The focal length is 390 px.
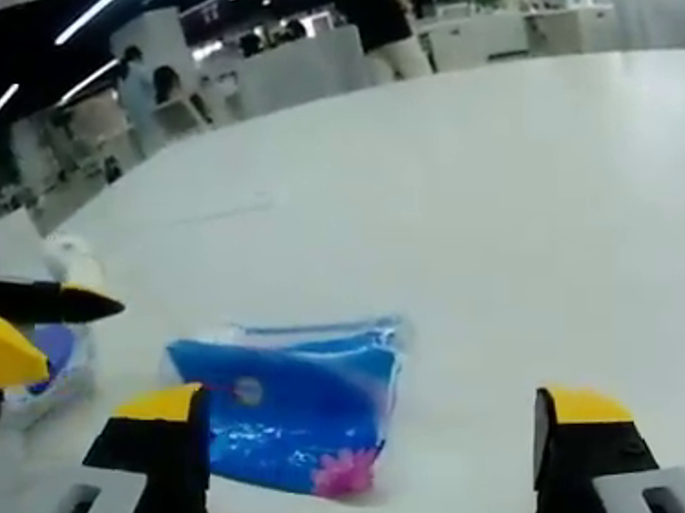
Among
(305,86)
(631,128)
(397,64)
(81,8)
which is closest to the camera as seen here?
(631,128)

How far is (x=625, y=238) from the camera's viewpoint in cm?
21.8

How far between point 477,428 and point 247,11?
12.285 ft

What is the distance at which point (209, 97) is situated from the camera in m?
3.167

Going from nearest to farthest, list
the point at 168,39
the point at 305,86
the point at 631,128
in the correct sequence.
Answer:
the point at 631,128, the point at 305,86, the point at 168,39

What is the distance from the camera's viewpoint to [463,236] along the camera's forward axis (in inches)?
11.21

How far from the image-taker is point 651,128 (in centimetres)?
32.5

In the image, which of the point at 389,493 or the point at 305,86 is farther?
the point at 305,86

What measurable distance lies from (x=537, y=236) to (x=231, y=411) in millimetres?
234

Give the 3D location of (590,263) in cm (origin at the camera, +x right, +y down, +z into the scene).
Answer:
(16.0, 0.8, 21.4)

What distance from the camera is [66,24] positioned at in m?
3.277

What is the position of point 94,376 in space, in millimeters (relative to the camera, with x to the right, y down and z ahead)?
(-209, 106, 267)

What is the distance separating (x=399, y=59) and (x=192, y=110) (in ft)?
5.124

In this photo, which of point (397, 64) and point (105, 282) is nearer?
point (105, 282)

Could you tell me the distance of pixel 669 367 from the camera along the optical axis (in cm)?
13.5

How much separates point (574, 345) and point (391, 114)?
0.552 m

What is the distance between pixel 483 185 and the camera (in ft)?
1.110

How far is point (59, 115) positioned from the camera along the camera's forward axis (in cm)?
400.8

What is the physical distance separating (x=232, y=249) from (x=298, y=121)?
509mm

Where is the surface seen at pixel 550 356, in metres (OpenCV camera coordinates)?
(0.106, 0.054, 0.175)

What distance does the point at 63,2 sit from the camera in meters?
2.799

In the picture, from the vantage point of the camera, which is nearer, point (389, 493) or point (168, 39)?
point (389, 493)

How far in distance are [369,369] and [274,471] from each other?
0.229ft
